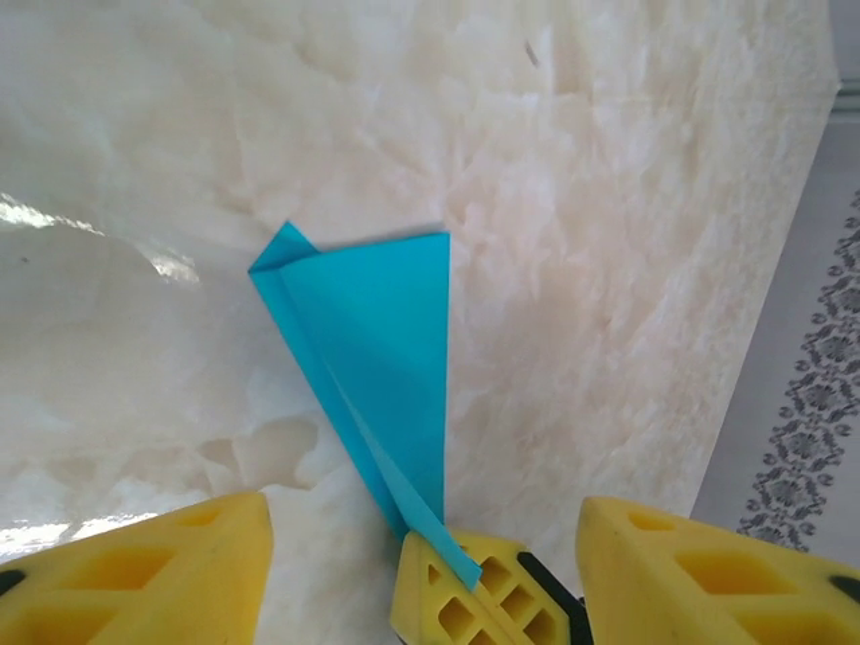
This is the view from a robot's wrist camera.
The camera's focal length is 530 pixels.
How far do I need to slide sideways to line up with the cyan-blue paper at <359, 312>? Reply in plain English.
Roughly 2.2cm left.
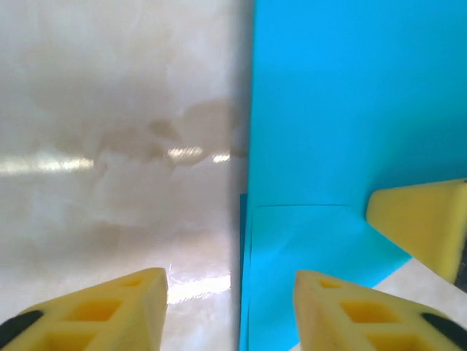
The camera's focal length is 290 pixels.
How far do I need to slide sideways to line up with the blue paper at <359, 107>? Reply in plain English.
Roughly 6.2cm right.
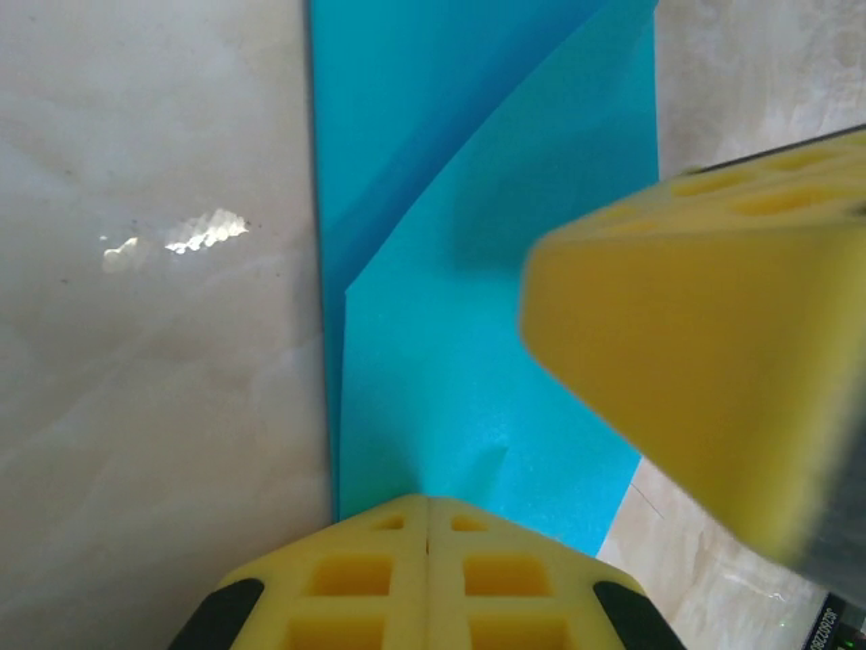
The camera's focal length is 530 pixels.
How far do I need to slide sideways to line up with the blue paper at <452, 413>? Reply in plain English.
Roughly 0.4cm right.
